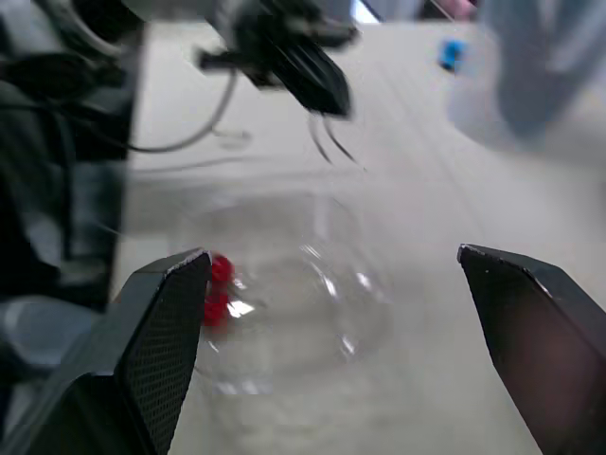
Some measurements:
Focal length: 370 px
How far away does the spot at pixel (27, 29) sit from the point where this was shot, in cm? approximately 28.1 cm
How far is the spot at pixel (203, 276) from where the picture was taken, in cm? approximately 9.6 cm
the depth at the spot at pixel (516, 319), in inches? approximately 3.0 in
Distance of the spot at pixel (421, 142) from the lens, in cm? approximately 49.8 cm
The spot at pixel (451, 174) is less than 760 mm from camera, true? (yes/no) yes
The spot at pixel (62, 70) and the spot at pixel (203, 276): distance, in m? approximately 0.301 m
